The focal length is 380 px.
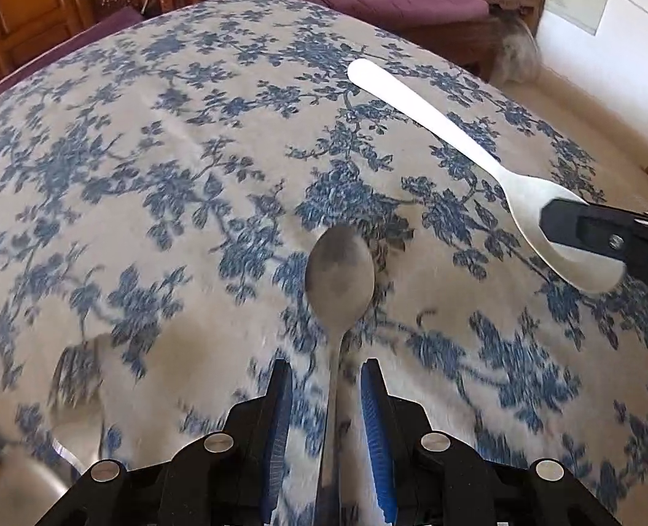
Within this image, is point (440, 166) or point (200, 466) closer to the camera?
point (200, 466)

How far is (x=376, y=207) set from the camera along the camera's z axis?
191 mm

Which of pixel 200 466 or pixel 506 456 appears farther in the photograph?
pixel 506 456

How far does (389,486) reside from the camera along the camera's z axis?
6.9cm

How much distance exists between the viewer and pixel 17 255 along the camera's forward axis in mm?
173

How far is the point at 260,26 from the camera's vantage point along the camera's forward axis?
1.148 feet

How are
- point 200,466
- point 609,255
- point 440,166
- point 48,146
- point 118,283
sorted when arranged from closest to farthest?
1. point 200,466
2. point 609,255
3. point 118,283
4. point 440,166
5. point 48,146

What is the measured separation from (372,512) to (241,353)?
79 mm

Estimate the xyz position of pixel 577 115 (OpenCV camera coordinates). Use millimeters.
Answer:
(1047, -624, 1223)

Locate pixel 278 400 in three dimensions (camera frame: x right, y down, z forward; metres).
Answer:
(-0.012, 0.036, 0.095)

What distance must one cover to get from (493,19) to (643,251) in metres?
1.042

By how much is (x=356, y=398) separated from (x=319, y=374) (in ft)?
0.056

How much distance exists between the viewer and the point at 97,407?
128 millimetres

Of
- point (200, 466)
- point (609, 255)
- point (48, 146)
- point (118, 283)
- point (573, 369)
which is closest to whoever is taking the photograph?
point (200, 466)

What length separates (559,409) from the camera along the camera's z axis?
0.423ft

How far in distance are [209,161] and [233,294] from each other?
0.095 m

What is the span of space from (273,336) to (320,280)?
3.0cm

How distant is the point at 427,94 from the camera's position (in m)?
0.262

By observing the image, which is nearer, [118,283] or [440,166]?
[118,283]

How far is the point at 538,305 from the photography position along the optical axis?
15.8 centimetres

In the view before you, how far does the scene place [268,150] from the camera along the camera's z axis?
21.8cm

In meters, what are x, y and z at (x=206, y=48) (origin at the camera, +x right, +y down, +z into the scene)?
(-0.116, -0.213, 0.317)

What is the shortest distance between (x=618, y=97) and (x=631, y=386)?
1539mm
